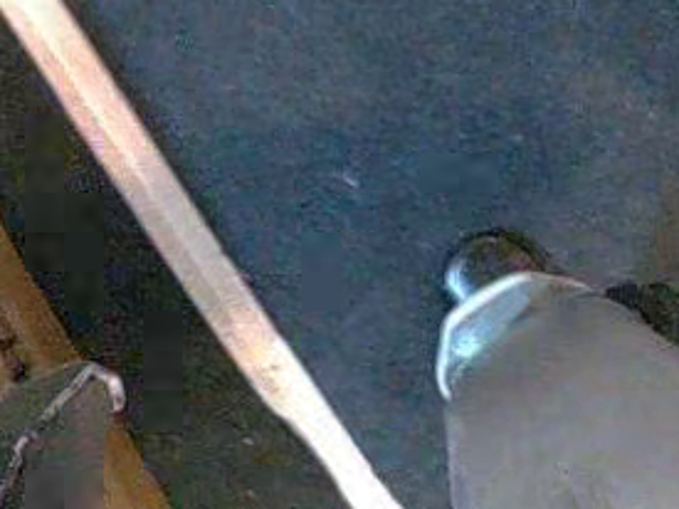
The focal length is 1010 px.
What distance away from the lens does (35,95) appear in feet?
1.89

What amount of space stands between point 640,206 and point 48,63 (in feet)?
1.15

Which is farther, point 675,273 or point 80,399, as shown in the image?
point 675,273

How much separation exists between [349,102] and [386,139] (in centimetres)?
3.0

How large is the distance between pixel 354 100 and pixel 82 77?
15.6cm

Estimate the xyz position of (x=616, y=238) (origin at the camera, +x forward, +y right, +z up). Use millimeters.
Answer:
(576, 160, 10)

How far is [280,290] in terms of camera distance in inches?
23.16

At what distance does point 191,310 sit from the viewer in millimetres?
591

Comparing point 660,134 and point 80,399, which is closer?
point 80,399

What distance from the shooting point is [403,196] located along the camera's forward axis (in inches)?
22.71

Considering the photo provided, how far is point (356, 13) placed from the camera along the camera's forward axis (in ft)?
1.84

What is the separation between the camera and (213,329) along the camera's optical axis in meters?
0.59

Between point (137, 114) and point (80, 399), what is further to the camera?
point (137, 114)

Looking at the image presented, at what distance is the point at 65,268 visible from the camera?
58.9 cm

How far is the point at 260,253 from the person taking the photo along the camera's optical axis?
0.59 meters

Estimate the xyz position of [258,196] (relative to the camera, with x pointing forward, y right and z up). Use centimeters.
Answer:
(58.0, -4.7, 3.4)

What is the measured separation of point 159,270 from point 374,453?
0.17 meters

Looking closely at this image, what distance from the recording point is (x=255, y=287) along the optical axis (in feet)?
1.93

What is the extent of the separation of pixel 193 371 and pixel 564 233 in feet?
0.76

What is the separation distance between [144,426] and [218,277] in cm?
10.2

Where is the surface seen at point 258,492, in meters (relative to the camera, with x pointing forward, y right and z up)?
(0.606, -0.050, -0.145)
